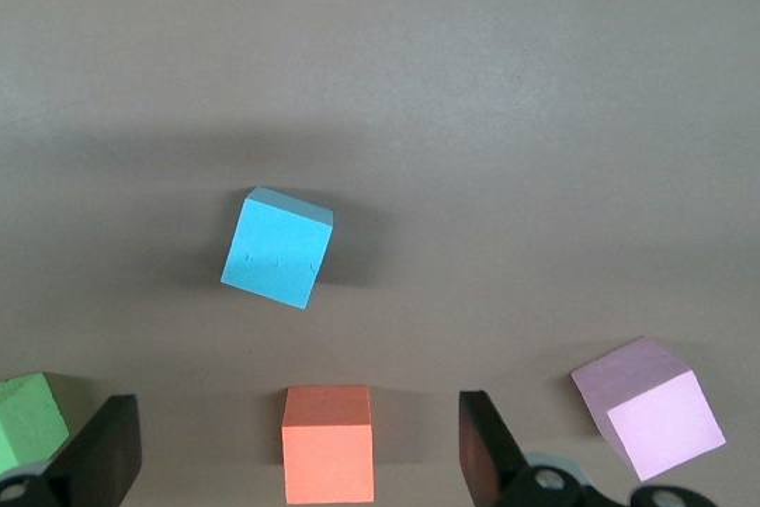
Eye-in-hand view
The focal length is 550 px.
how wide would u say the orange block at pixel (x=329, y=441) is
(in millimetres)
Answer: 62 mm.
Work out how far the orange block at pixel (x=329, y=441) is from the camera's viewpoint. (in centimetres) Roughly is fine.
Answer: 37 cm.
